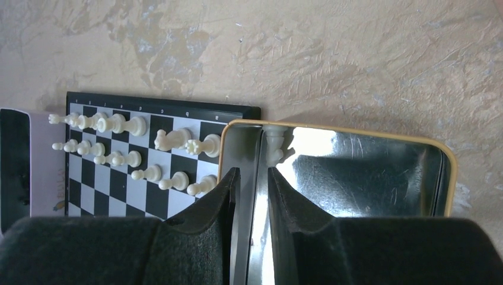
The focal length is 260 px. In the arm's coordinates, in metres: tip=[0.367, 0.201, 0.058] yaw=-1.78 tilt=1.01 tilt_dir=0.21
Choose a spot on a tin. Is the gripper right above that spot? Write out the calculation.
Tin: pixel (356, 132)
Spot straight below the gripper: (288, 166)
Offset right in the picture ≈ 0.050 m
Offset up in the picture ≈ 0.023 m
Picture right, in the arm's axes = (cos(yaw), sin(yaw)) = (cos(-1.78), sin(-1.78)) = (-0.208, -0.978)
Picture up, in the arm's axes = (-sin(yaw), cos(yaw)) = (0.978, -0.208)
Move = offset right · picture right + offset up · picture up = 0.050 · (-0.208, -0.978) + 0.023 · (0.978, -0.208) = (0.012, -0.054) m
Goal = tip + move = (0.367, 0.201) + (0.012, -0.054) = (0.379, 0.147) m
Distance to move = √(0.012² + (-0.054)²) = 0.055 m
Lined up (within 0.02 m)? 0.055 ≥ 0.02, so no
